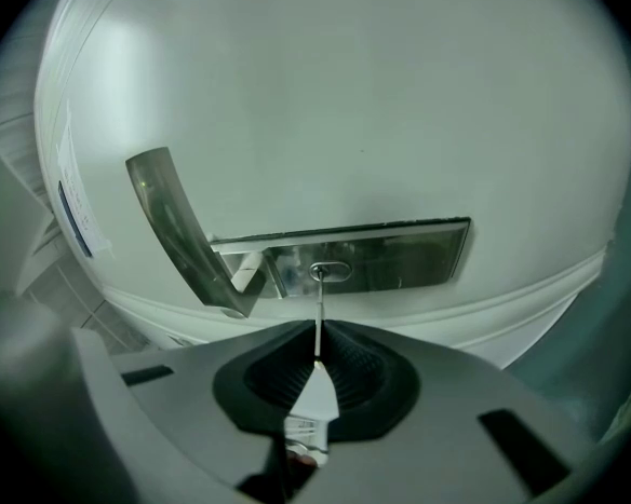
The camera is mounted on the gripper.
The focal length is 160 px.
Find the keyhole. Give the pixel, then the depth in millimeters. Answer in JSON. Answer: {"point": [330, 271], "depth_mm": 141}
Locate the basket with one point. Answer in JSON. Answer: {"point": null}
